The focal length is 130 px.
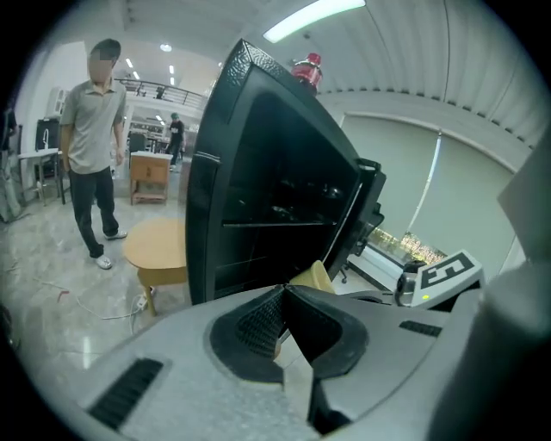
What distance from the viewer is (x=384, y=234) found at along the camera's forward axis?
1.668 meters

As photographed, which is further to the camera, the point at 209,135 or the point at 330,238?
the point at 330,238

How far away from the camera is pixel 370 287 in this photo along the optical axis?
4.667 feet

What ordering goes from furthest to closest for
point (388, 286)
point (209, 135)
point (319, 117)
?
point (388, 286) → point (319, 117) → point (209, 135)

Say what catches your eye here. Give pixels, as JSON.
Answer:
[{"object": "person", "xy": [91, 147]}]

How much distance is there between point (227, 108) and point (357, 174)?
32.2cm

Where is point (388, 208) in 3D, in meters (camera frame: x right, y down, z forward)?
(1.682, -0.174, 1.624)

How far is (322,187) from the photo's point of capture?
348 mm

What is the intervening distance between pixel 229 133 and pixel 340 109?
294.8cm

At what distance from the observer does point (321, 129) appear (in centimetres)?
15.6

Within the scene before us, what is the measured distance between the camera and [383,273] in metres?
1.354

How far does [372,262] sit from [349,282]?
0.429 m

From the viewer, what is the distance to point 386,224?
5.421 ft

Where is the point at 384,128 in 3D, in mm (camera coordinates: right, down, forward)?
(1759, -1517, 1519)

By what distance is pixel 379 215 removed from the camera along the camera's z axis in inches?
60.60

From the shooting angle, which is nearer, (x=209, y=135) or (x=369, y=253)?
(x=209, y=135)

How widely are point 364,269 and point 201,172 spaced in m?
2.097

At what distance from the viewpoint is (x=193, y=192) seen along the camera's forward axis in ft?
0.339
